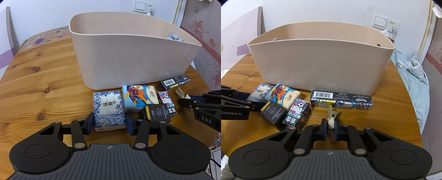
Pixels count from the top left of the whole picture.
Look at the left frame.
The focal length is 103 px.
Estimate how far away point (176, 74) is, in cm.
20.9
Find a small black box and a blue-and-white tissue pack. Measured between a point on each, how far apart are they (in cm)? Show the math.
Small black box: at (157, 113), depth ≈ 14.4 cm
Blue-and-white tissue pack: at (109, 109), depth ≈ 14.7 cm
Offset across the image ≈ 7.5 cm
Depth offset = 14.7 - 14.4 = 0.3 cm
Total distance = √(offset across the image² + depth offset²) = √(7.5² + 0.3²) = 7.5 cm
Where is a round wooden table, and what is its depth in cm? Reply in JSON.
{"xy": [41, 83], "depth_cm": 21.1}
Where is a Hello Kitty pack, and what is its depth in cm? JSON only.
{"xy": [166, 101], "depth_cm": 16.9}
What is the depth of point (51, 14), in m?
0.40
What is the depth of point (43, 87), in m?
0.20
